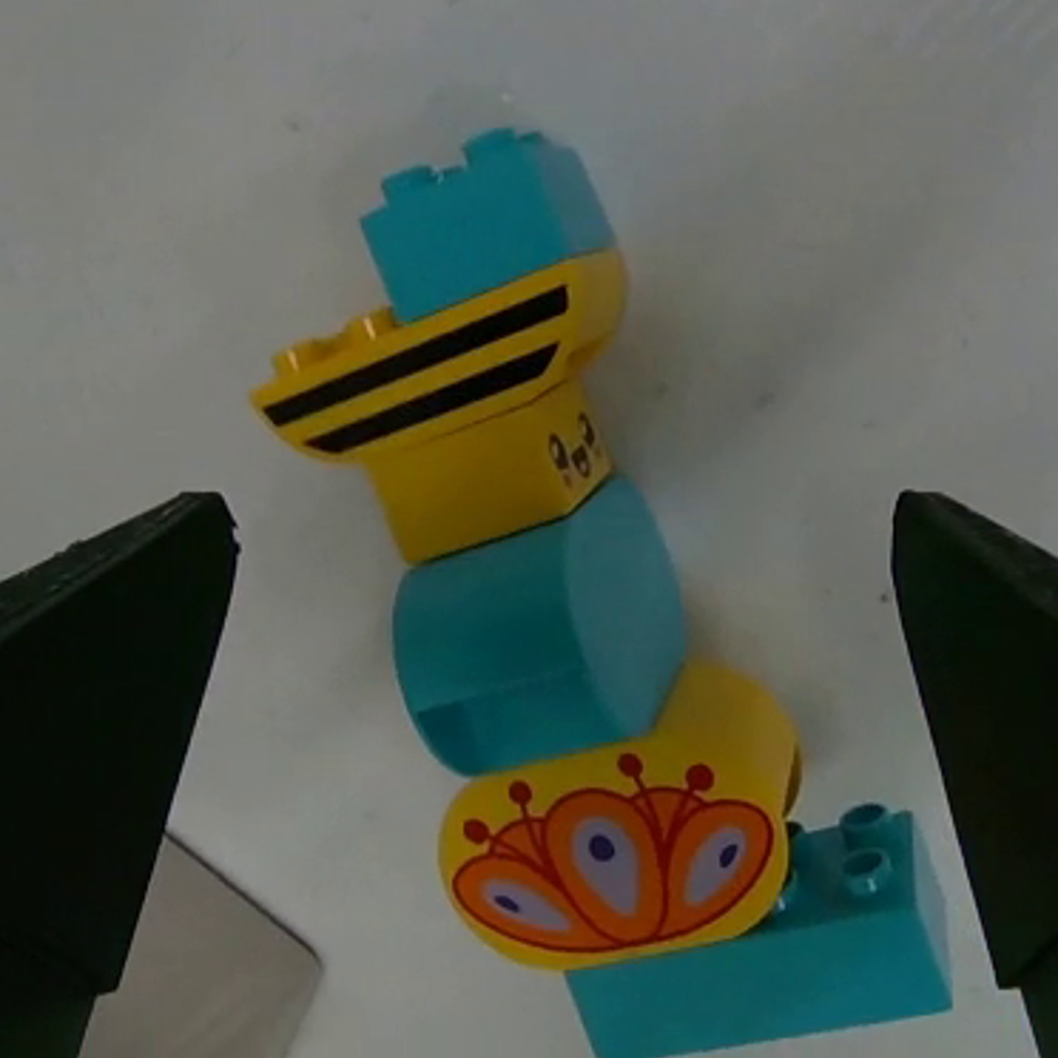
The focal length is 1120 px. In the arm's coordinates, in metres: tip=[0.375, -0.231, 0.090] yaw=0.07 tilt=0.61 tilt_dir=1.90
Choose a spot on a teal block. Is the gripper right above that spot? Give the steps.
Teal block: pixel (541, 635)
Spot straight below the gripper: (632, 369)
Offset right in the image ≈ -0.006 m
Offset up in the image ≈ -0.027 m
Image right, in the arm's axes = (cos(yaw), sin(yaw)) = (cos(0.07), sin(0.07)) = (0.998, 0.070)
Image up, in the arm's axes = (-sin(yaw), cos(yaw)) = (-0.070, 0.998)
Move = offset right × image right + offset up × image up = -0.006 × (0.998, 0.070) + (-0.027) × (-0.070, 0.998) = (-0.004, -0.027) m
Goal = tip + move = (0.375, -0.231) + (-0.004, -0.027) = (0.371, -0.258) m
Distance to move = √((-0.004)² + (-0.027)²) = 0.027 m
Lined up (within 0.02 m)? 0.027 ≥ 0.02, so no
